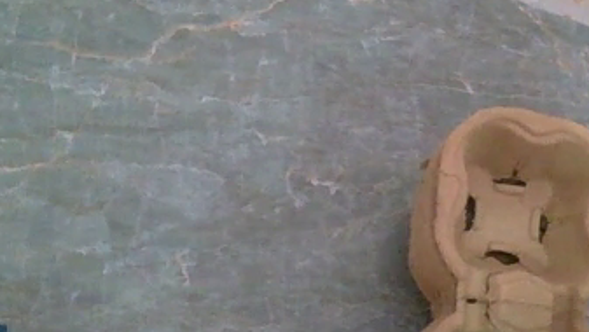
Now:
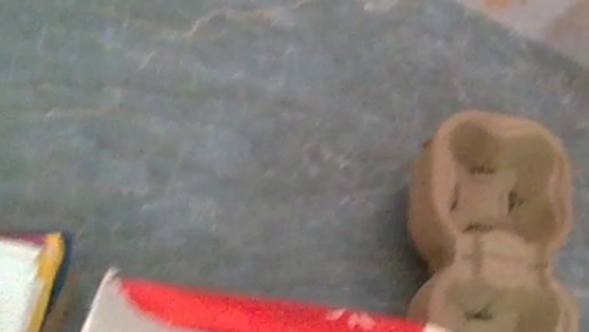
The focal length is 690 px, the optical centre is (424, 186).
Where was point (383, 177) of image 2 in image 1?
[381, 198]
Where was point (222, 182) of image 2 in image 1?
[194, 228]
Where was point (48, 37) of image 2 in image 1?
out of view
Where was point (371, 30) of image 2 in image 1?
[357, 26]
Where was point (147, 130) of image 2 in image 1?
[105, 177]
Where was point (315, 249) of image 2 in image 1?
[306, 293]
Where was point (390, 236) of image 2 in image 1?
[394, 268]
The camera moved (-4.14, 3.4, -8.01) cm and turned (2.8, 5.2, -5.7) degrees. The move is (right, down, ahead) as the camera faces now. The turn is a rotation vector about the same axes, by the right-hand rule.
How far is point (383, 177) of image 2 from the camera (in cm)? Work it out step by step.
Match in image 1: (381, 198)
Lens distortion: small
Without the rotation = (381, 198) rotated by (-2.8, -5.2, 5.7) degrees = (315, 225)
Disparity in x = 315 - 383 = -68 px
Pixels from centre = 315 - 424 = -109 px
Depth = (focal length × move right - pixels from centre × move ahead) / disparity = (690 × (-4.14) - (-109) × (-8.01)) / (-68) = (-2856.6 - 873.09) / (-68) = -3729.69 / (-68) = 54.8 cm
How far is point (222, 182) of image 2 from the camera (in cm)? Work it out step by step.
Match in image 1: (194, 228)
Lens distortion: small
Without the rotation = (194, 228) rotated by (-2.8, -5.2, 5.7) degrees = (116, 237)
Disparity in x = 116 - 222 = -106 px
Pixels from centre = 116 - 424 = -308 px
Depth = (focal length × move right - pixels from centre × move ahead) / disparity = (690 × (-4.14) - (-308) × (-8.01)) / (-106) = (-2856.6 - 2467.08) / (-106) = -5323.68 / (-106) = 50.2 cm
